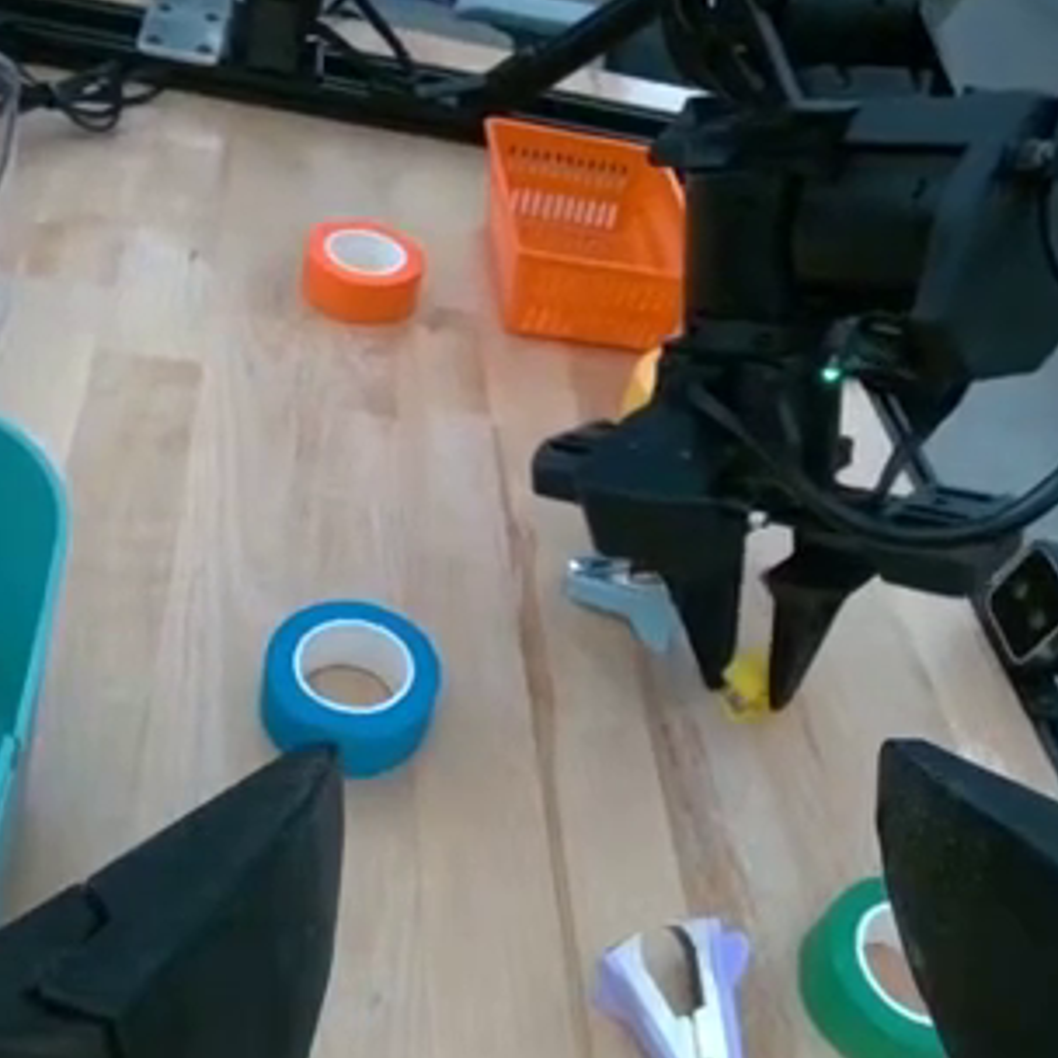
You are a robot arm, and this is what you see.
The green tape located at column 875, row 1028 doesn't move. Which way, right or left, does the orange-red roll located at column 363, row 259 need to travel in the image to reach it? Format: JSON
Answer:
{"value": "right"}
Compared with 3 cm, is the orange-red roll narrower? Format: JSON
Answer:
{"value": false}
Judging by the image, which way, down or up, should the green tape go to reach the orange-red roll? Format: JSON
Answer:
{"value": "up"}
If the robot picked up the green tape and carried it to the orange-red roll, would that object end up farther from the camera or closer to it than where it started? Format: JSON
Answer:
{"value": "farther"}
